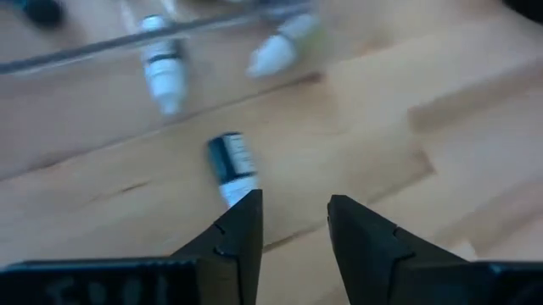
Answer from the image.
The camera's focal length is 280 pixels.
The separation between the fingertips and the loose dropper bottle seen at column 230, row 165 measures 0.041 m.
